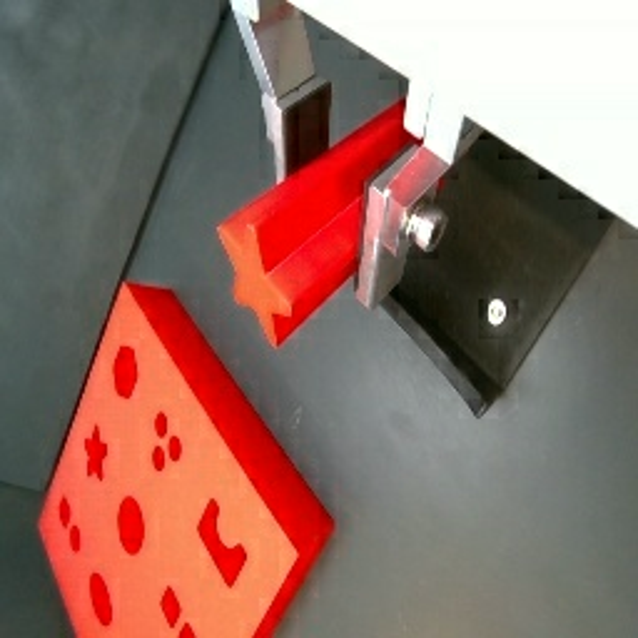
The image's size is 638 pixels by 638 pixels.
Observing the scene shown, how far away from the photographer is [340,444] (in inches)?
11.04

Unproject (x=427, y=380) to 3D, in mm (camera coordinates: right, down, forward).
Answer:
(74, 28, 250)

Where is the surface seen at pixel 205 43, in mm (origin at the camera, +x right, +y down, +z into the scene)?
(-96, -190, 353)

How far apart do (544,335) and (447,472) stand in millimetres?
83

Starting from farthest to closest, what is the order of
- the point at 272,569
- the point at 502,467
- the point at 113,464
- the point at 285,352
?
the point at 113,464 → the point at 285,352 → the point at 272,569 → the point at 502,467

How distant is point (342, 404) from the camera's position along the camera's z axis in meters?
0.281

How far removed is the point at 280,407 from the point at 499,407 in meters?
0.158

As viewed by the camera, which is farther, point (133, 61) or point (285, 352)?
point (133, 61)

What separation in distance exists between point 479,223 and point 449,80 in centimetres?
17.4

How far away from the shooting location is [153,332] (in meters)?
0.315

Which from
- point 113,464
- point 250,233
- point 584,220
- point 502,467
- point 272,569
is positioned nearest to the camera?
point 250,233

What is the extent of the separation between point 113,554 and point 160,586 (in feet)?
0.205

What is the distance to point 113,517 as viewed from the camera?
13.13 inches

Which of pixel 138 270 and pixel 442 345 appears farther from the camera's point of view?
pixel 138 270

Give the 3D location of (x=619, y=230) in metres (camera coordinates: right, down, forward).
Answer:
(0.161, -0.036, 0.202)

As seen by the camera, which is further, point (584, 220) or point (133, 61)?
point (133, 61)

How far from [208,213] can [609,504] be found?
0.329 m

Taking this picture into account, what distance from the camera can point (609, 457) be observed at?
0.200m

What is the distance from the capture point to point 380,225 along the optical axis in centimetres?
10.9

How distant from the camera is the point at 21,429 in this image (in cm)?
44.9

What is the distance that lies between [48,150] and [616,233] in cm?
44.4

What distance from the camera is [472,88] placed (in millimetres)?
71

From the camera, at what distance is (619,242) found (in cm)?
20.1
